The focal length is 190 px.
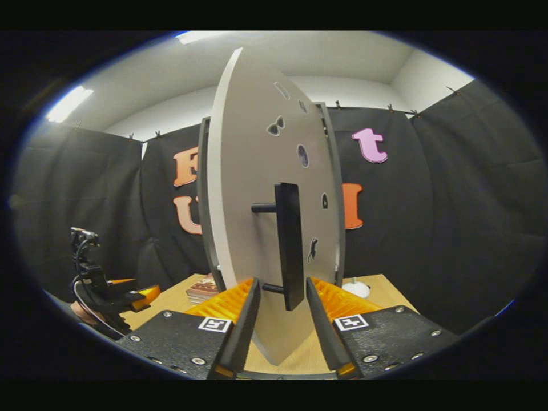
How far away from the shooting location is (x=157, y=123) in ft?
5.441

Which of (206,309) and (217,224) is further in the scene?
(217,224)

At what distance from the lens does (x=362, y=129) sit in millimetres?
1017

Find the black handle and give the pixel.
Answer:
(290,245)

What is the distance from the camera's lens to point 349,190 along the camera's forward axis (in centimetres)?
102.3

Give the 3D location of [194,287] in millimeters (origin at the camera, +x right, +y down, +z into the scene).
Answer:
(-394, 454, 744)

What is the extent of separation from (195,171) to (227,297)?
3.819 feet

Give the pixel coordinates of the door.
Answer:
[266, 216]

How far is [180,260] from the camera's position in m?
1.129

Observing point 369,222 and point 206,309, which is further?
point 369,222

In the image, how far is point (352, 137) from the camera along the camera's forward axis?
102.9cm

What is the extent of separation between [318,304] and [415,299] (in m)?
1.492

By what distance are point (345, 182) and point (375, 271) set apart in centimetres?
68.6

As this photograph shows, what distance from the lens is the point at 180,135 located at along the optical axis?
114.4 cm

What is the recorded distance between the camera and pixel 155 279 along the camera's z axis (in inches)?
39.66

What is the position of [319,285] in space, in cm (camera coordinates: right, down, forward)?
(3.6, 7.2, 12.8)

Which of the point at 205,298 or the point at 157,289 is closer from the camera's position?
the point at 157,289

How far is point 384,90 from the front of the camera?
160.5cm

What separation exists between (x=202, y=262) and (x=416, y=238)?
1469 mm
